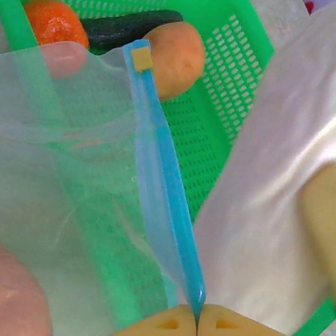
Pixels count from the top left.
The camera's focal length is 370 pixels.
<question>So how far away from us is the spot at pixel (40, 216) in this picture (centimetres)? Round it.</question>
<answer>About 29 centimetres</answer>
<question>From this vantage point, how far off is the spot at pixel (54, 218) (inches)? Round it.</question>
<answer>About 11 inches</answer>
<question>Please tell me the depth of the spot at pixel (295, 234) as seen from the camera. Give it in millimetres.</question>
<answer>About 107 millimetres</answer>
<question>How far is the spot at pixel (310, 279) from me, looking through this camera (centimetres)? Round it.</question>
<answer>About 11 centimetres</answer>
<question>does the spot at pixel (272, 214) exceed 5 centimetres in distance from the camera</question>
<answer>Yep</answer>
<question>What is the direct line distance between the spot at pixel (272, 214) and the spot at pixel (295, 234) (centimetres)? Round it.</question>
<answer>About 1 centimetre</answer>
